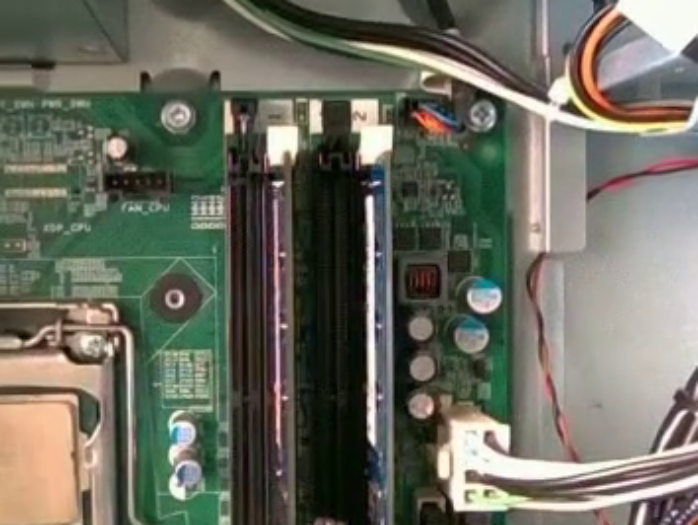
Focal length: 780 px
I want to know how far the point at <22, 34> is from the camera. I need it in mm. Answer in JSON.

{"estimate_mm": 158}

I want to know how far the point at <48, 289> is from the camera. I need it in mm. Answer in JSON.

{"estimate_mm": 179}

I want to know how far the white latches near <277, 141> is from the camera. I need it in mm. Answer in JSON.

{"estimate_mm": 179}

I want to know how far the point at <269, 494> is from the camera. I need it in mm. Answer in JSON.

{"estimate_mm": 184}

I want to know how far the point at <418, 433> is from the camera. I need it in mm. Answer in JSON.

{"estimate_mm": 184}

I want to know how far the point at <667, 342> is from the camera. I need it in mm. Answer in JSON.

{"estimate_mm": 219}

